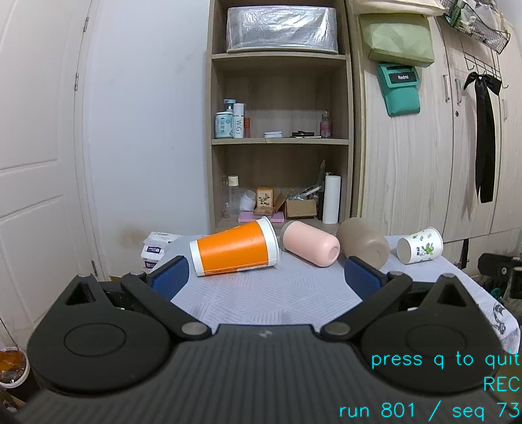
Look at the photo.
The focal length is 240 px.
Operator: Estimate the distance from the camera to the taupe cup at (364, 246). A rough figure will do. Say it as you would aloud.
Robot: thirty-seven centimetres
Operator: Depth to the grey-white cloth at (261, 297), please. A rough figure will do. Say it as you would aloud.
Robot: thirty-four centimetres
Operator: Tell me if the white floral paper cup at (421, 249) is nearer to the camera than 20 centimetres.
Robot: no
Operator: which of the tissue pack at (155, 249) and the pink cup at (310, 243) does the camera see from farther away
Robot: the tissue pack
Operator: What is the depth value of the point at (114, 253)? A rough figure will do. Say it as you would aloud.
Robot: one hundred twenty-eight centimetres
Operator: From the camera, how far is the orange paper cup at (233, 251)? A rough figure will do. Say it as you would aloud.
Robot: thirty-eight centimetres
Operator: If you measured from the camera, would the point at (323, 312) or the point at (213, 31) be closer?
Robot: the point at (323, 312)
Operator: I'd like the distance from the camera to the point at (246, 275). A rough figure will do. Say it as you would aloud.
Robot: forty centimetres
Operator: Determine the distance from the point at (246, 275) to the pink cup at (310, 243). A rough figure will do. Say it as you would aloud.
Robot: thirteen centimetres
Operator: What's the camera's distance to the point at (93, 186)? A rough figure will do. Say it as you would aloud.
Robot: one hundred eighteen centimetres
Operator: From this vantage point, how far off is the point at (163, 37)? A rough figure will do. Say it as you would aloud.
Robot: ninety-nine centimetres
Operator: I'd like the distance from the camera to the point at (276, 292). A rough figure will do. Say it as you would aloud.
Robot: thirty-five centimetres
